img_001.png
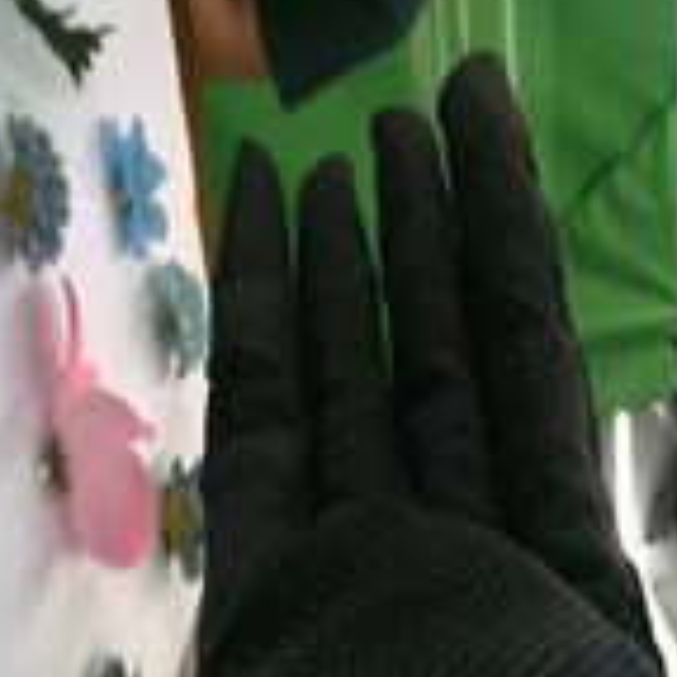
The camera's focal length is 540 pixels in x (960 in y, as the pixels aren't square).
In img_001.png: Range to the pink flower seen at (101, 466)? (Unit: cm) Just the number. 24.1
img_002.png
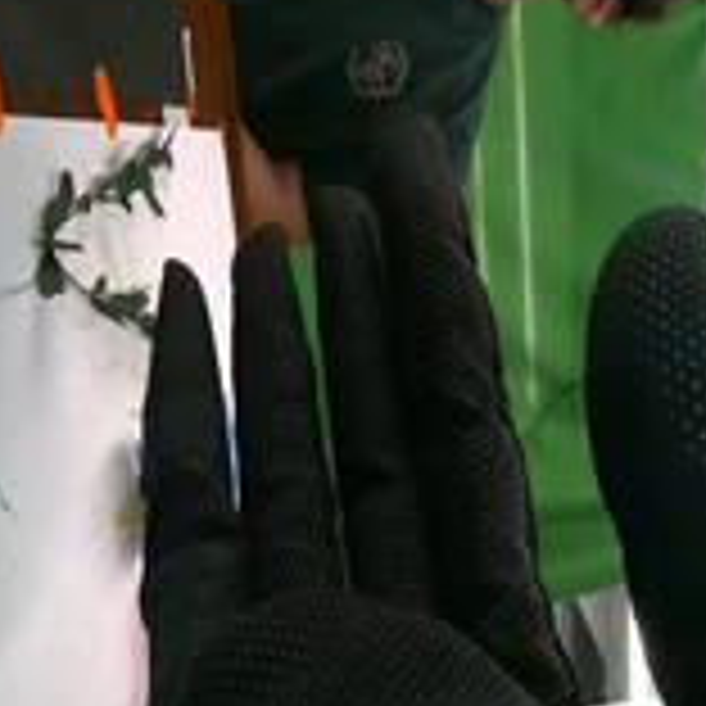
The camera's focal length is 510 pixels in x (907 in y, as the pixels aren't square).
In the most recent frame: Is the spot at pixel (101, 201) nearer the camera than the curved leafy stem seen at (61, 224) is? no
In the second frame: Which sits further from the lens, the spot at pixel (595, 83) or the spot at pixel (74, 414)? spot at pixel (595, 83)
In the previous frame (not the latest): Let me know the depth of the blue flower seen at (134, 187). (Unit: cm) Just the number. 31.4
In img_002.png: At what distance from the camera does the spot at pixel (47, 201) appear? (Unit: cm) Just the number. 20.6
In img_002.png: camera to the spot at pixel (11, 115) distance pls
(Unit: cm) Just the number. 18.9
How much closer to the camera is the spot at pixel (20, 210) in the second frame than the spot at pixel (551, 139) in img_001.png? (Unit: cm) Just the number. 120.2
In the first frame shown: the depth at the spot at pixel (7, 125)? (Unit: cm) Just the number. 23.6
